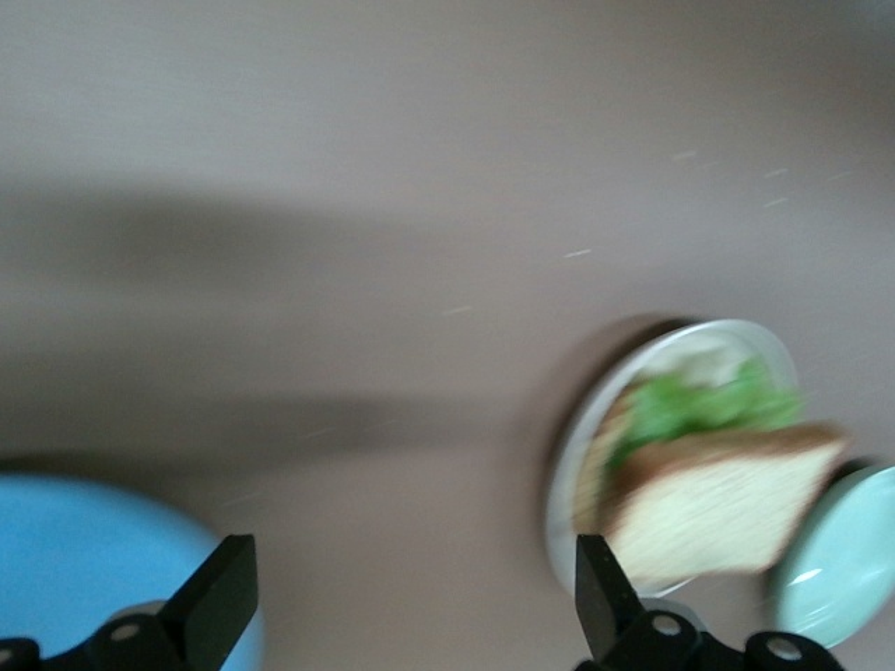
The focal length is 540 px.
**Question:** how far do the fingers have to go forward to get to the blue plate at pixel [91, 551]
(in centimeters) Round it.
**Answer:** 6cm

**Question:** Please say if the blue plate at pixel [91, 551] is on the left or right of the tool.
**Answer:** left

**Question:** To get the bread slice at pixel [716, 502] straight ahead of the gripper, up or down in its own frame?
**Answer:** down

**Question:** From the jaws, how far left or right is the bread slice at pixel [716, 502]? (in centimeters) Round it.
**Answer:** right 17cm

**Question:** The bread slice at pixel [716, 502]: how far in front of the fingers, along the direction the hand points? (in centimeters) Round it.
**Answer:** 16cm

